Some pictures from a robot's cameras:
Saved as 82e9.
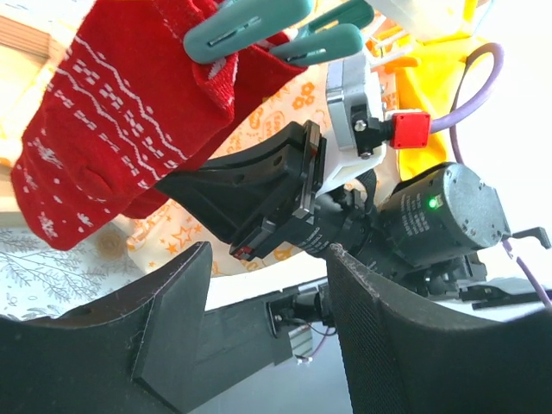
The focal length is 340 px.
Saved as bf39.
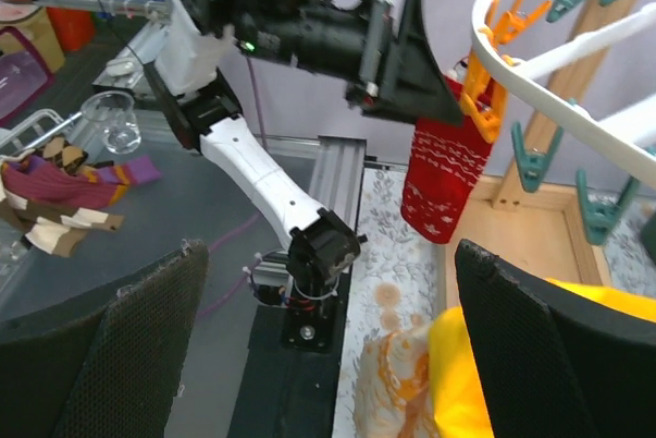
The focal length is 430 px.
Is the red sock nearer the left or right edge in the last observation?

right

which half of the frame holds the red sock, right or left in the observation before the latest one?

left

